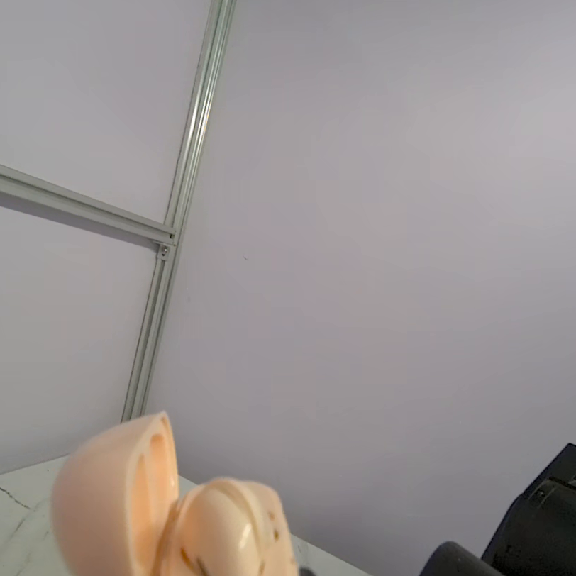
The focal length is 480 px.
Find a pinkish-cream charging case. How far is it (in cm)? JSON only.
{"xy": [194, 556], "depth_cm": 7.1}
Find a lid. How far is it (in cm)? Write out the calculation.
Position in the image: (113, 497)
Endpoints: (53, 490), (169, 513)
Apparent span = √((169 - 53)² + (513 - 490)²) = 118 px
Real span ≈ 1.9 cm
Distance = focal length · real span / apparent span = 480 · 1.9 / 118 = 7.7 cm
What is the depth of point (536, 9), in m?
0.679
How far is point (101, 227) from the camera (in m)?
0.782
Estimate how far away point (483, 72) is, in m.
0.709
